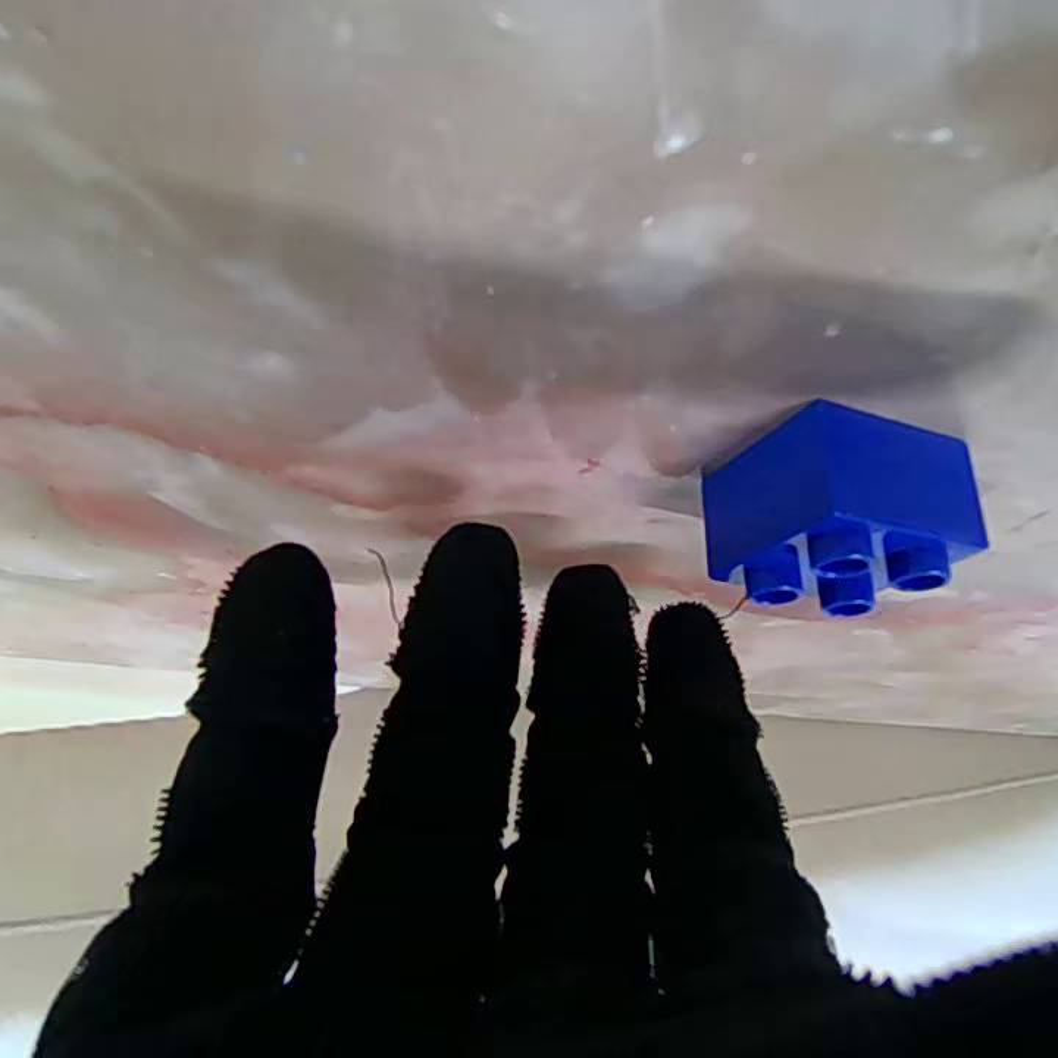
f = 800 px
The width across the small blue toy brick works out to 4 centimetres.
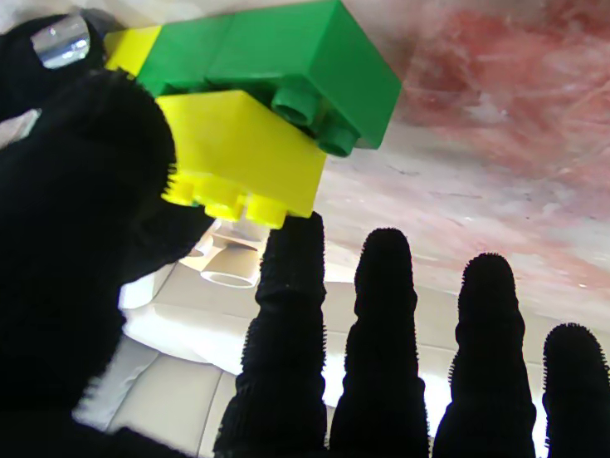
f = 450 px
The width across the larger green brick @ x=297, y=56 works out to 3 centimetres.
